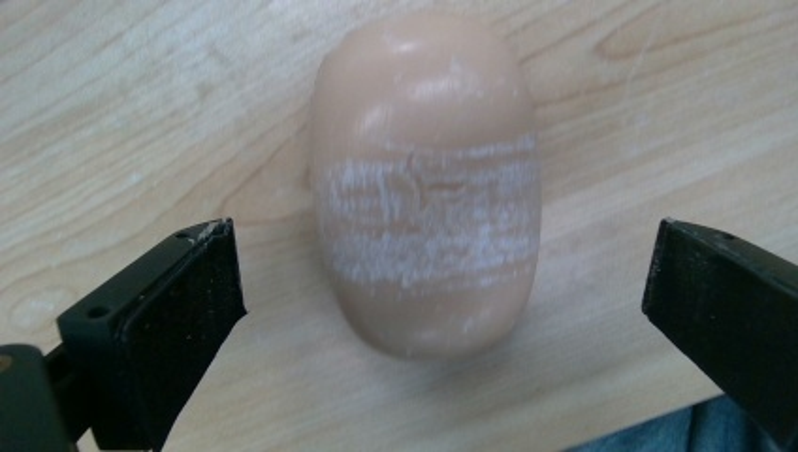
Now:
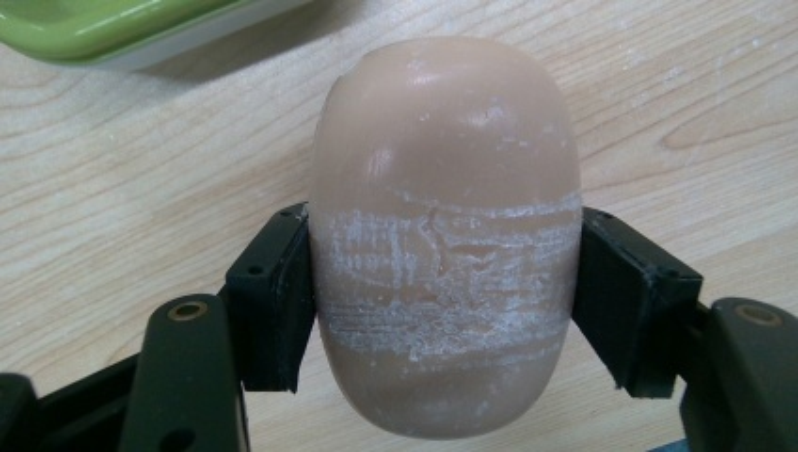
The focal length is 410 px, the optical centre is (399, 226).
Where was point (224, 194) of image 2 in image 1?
[78, 124]
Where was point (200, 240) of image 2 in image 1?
[55, 181]
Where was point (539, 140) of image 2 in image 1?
moved
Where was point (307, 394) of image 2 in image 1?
hidden
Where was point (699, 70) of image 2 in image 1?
out of view
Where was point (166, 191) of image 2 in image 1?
[6, 120]
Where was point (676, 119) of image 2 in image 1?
[612, 20]
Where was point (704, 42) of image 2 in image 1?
out of view
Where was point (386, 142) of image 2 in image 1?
moved
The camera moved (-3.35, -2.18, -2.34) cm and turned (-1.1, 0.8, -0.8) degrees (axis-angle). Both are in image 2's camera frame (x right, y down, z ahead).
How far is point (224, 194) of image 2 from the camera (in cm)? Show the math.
In image 1: (78, 124)
Lens distortion: small
With the camera's turn undone = (78, 124) rotated by (1.1, -0.8, 0.8) degrees = (69, 110)
Shift in x = 69 - 224 = -155 px
Pixels from centre = 69 - 399 = -330 px
Depth = (focal length × move right - pixels from centre × move ahead) / shift = (410 × (-3.35) - (-330) × (-2.34)) / (-155) = (-1373.5 - 772.2) / (-155) = -2145.7 / (-155) = 13.8 cm
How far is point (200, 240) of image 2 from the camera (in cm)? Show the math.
In image 1: (55, 181)
Lens distortion: small
With the camera's turn undone = (55, 181) rotated by (1.1, -0.8, 0.8) degrees = (45, 168)
Shift in x = 45 - 200 = -155 px
Pixels from centre = 45 - 399 = -354 px
Depth = (focal length × move right - pixels from centre × move ahead) / shift = (410 × (-3.35) - (-354) × (-2.34)) / (-155) = (-1373.5 - 828.36) / (-155) = -2201.86 / (-155) = 14.2 cm
